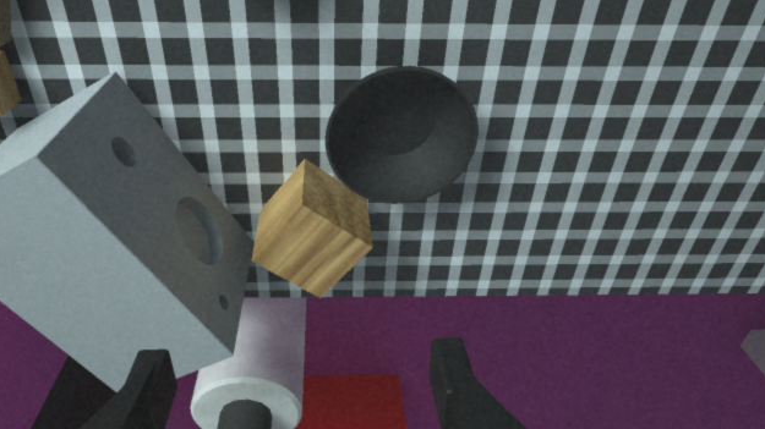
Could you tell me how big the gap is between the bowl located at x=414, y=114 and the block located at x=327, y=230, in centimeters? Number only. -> 1.2
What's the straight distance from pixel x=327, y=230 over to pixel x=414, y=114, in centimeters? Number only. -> 8.3
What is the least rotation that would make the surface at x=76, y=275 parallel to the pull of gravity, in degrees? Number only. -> 90
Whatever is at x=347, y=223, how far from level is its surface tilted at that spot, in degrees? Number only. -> 89
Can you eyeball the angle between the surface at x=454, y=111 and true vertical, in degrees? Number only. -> 38
